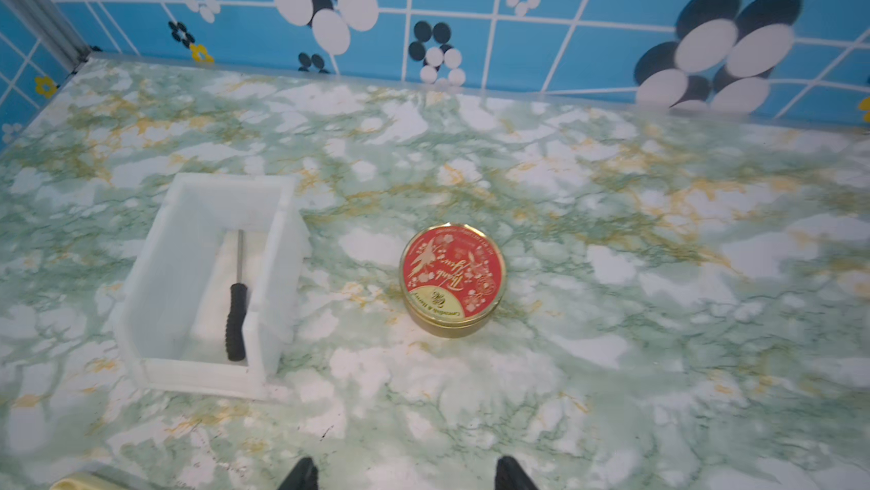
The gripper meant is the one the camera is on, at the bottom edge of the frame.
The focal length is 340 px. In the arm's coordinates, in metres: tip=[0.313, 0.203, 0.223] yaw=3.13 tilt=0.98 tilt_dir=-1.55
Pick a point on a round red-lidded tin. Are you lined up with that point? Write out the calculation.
Round red-lidded tin: pixel (451, 265)
Going straight down, the gripper lands at: (407, 480)
Offset right in the picture: about 0.046 m
Offset up in the picture: about 0.167 m
Picture right, in the arm's axes = (cos(yaw), sin(yaw)) = (cos(3.13), sin(3.13)) = (-1.000, 0.012)
Picture up, in the arm's axes = (-sin(yaw), cos(yaw)) = (-0.012, -1.000)
Move = offset right * picture right + offset up * picture up = 0.046 * (-1.000, 0.012) + 0.167 * (-0.012, -1.000) = (-0.048, -0.166) m
New position = tip + move = (0.313, 0.203) + (-0.048, -0.166) = (0.265, 0.037) m
Length of the move = sqrt((-0.048)^2 + (-0.166)^2) = 0.173 m
Lined up (within 0.02 m)? 0.173 >= 0.02, so no
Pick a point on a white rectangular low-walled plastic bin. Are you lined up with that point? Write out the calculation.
White rectangular low-walled plastic bin: pixel (182, 278)
Going straight down, the gripper lands at: (407, 480)
Offset right in the picture: about -0.217 m
Offset up in the picture: about 0.164 m
Picture right, in the arm's axes = (cos(yaw), sin(yaw)) = (cos(3.13), sin(3.13)) = (-1.000, 0.012)
Picture up, in the arm's axes = (-sin(yaw), cos(yaw)) = (-0.012, -1.000)
Move = offset right * picture right + offset up * picture up = -0.217 * (-1.000, 0.012) + 0.164 * (-0.012, -1.000) = (0.215, -0.167) m
New position = tip + move = (0.313, 0.203) + (0.215, -0.167) = (0.528, 0.036) m
Length of the move = sqrt(0.215^2 + (-0.167)^2) = 0.272 m
Lined up (within 0.02 m)? 0.272 >= 0.02, so no
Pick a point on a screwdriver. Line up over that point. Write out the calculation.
Screwdriver: pixel (236, 292)
Going straight down, the gripper lands at: (407, 480)
Offset right in the picture: about -0.169 m
Offset up in the picture: about 0.157 m
Picture right, in the arm's axes = (cos(yaw), sin(yaw)) = (cos(3.13), sin(3.13)) = (-1.000, 0.012)
Picture up, in the arm's axes = (-sin(yaw), cos(yaw)) = (-0.012, -1.000)
Move = offset right * picture right + offset up * picture up = -0.169 * (-1.000, 0.012) + 0.157 * (-0.012, -1.000) = (0.167, -0.159) m
New position = tip + move = (0.313, 0.203) + (0.167, -0.159) = (0.480, 0.044) m
Length of the move = sqrt(0.167^2 + (-0.159)^2) = 0.231 m
Lined up to begin with (within 0.02 m)? 0.231 >= 0.02, so no
